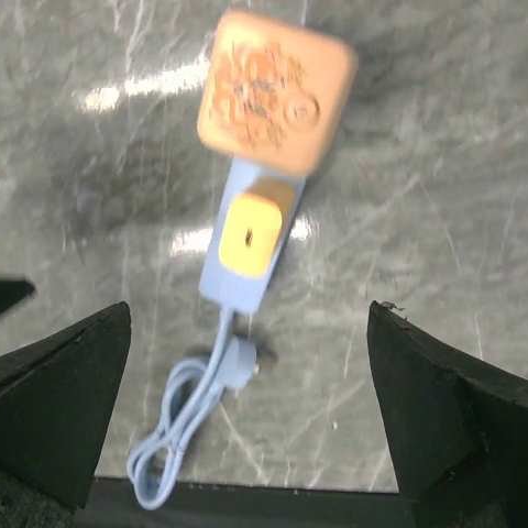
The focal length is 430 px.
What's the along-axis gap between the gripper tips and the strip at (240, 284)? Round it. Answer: The fingertips would draw level with the strip at (240, 284) after a forward move of 9 cm.
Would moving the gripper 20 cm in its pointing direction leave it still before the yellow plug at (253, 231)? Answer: No.
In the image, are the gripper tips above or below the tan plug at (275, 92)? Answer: The gripper tips appear below the tan plug at (275, 92) in the image.
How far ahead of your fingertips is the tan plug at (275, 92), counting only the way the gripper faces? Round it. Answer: The along-axis distance from the fingertips to the tan plug at (275, 92) works out to 8 cm.
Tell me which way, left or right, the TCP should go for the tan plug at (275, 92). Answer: To center on the tan plug at (275, 92), the arm must translate right.
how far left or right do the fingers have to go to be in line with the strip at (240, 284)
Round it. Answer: I need to move sideways to line up with the strip at (240, 284), and the move is 1 cm to the left.
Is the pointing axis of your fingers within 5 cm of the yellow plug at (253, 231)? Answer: Yes.
